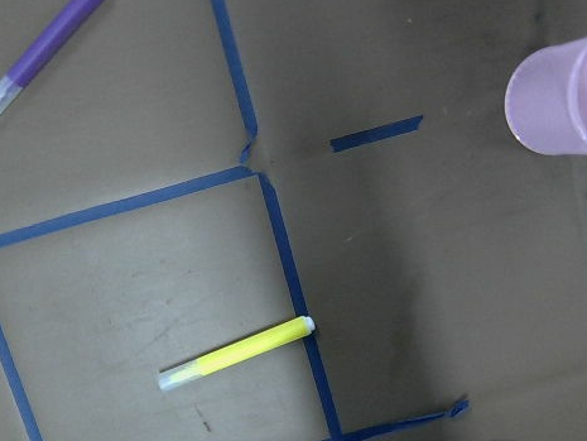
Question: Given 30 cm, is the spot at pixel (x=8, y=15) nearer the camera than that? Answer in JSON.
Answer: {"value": false}

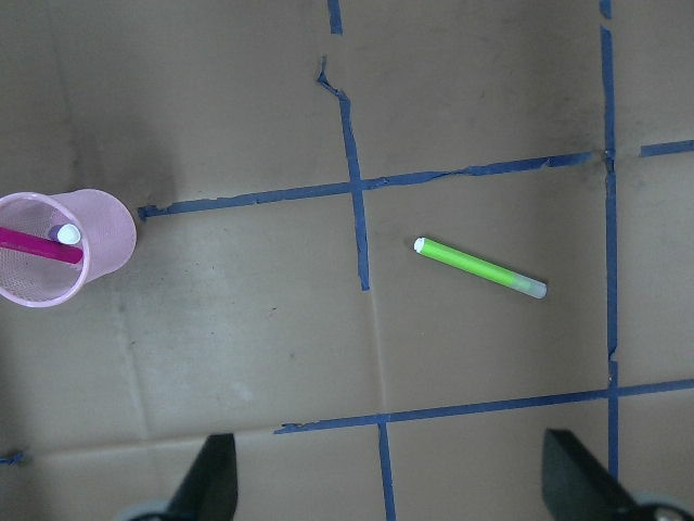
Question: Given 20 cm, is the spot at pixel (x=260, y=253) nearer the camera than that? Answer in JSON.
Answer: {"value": false}

